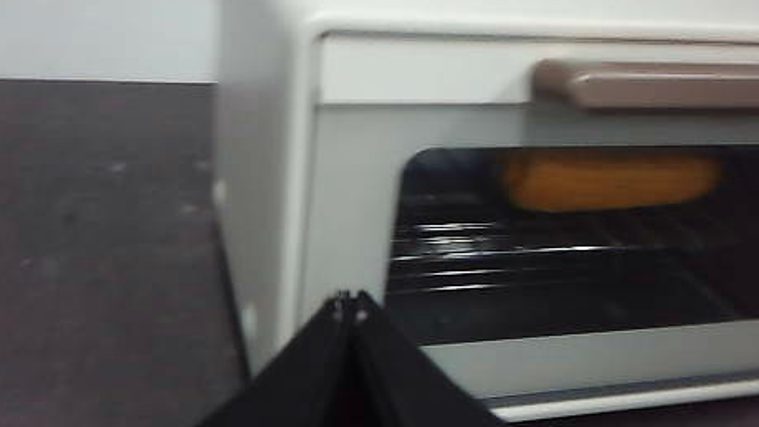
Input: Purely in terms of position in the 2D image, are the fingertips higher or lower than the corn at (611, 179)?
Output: lower
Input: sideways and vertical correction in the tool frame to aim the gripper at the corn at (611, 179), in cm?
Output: right: 12.9 centimeters / down: 6.7 centimeters
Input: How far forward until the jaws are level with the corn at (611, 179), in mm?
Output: approx. 243 millimeters
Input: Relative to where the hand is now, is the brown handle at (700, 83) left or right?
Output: right
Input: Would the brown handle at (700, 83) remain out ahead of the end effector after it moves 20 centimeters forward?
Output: no
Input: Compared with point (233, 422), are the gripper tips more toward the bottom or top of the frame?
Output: top
